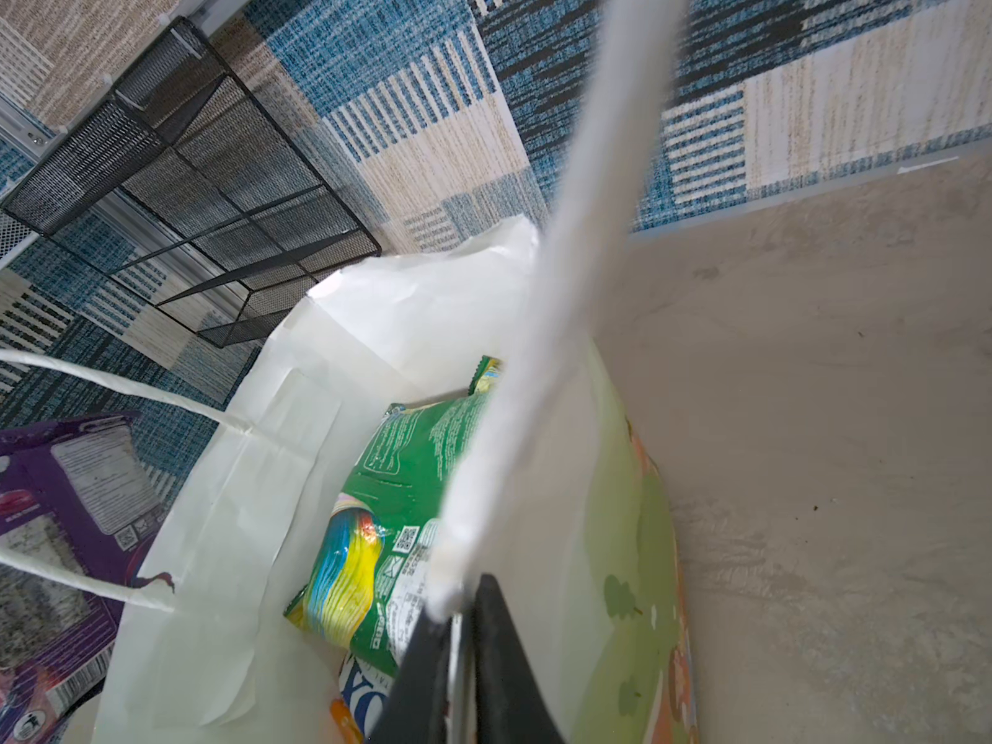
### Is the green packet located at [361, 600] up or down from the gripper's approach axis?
down

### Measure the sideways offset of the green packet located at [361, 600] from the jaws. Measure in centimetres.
left 4.3cm

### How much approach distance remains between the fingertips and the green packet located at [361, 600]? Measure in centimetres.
5.9cm

